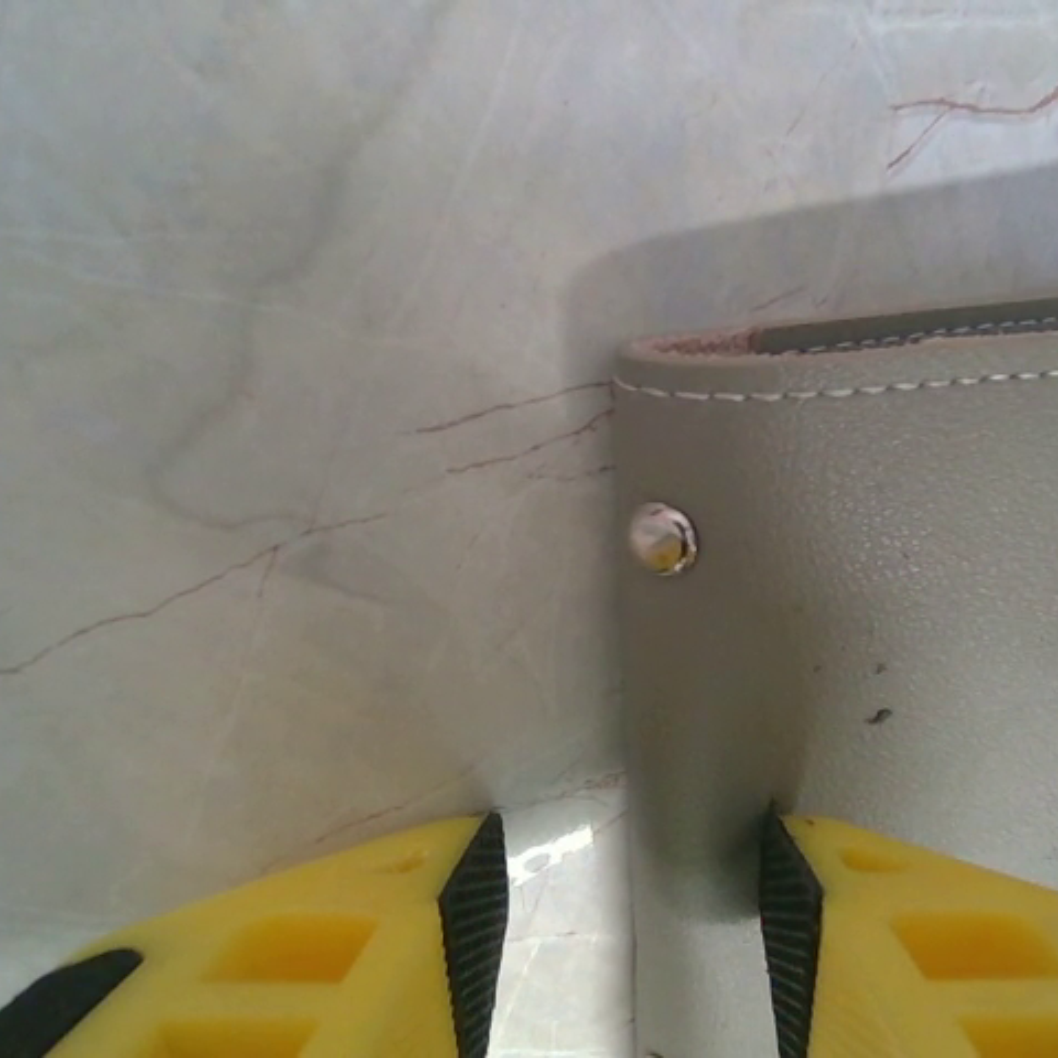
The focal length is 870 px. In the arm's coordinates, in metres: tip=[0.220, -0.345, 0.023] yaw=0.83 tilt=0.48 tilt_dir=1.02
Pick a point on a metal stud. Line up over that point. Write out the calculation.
Metal stud: at (660, 534)
Spot straight below the gripper: (631, 859)
Error right in the image: about 0.000 m
Error up in the image: about 0.039 m
Image right, in the arm's axes = (cos(yaw), sin(yaw)) = (cos(0.83), sin(0.83)) = (0.675, 0.738)
Image up, in the arm's axes = (-sin(yaw), cos(yaw)) = (-0.738, 0.675)
Move = error right * image right + error up * image up = 0.000 * (0.675, 0.738) + 0.039 * (-0.738, 0.675) = (-0.029, 0.026) m
Target = tip + move = (0.220, -0.345) + (-0.029, 0.026) = (0.191, -0.319) m
Distance to move = sqrt((-0.029)^2 + 0.026^2) = 0.039 m
Lined up before the move (within 0.02 m)? 0.039 >= 0.02, so no
